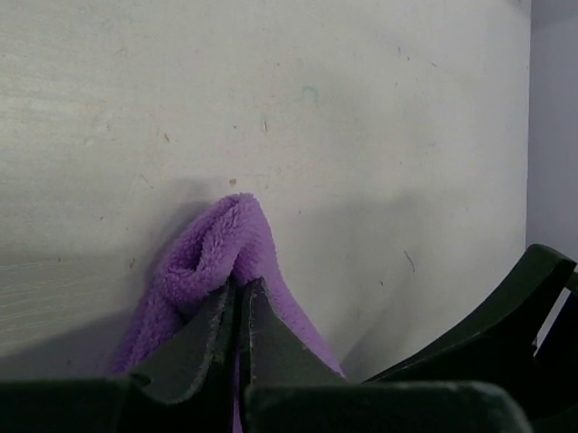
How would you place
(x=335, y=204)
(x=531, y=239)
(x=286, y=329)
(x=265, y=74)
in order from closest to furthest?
(x=286, y=329), (x=265, y=74), (x=335, y=204), (x=531, y=239)

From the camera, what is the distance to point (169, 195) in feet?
0.469

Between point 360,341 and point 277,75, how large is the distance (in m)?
0.151

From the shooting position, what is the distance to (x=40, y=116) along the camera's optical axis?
0.109 m

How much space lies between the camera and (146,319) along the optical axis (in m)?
0.130

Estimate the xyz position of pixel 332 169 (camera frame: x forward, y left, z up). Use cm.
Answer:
(22.3, -2.1, 2.3)

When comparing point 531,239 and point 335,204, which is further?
point 531,239

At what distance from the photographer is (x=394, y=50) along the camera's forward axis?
27.7cm

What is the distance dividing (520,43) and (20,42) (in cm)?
62.4

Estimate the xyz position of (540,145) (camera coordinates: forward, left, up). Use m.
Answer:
(0.690, -0.375, 0.107)

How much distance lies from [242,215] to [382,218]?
0.497 ft

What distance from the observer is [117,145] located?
127mm

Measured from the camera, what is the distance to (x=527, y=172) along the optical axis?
644mm

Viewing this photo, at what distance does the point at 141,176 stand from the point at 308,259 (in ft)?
0.318

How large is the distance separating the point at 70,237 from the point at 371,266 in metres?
0.180

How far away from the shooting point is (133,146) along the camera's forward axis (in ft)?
0.432

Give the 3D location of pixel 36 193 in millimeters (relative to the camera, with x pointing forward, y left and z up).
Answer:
(109, 62, 6)

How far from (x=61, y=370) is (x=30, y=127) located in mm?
63

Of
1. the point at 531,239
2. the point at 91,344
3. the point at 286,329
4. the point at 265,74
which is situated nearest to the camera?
the point at 286,329

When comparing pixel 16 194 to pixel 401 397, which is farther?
pixel 16 194

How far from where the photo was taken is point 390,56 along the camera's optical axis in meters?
0.273

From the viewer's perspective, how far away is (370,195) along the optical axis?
257 mm

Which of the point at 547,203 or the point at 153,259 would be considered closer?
the point at 153,259
